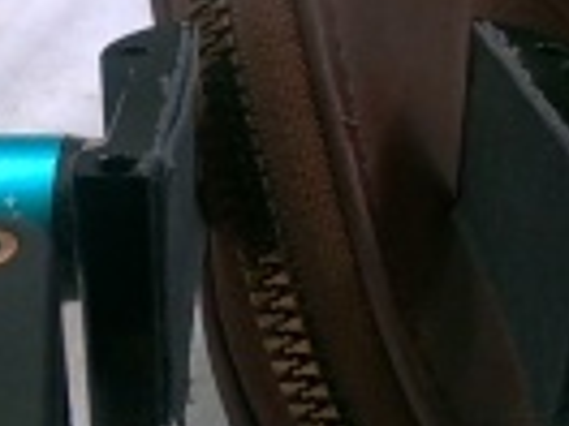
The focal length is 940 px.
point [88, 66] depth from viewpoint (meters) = 0.196
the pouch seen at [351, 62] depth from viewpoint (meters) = 0.106
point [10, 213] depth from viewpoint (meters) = 0.083
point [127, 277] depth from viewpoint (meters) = 0.079
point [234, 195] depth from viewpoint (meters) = 0.105
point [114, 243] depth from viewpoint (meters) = 0.078
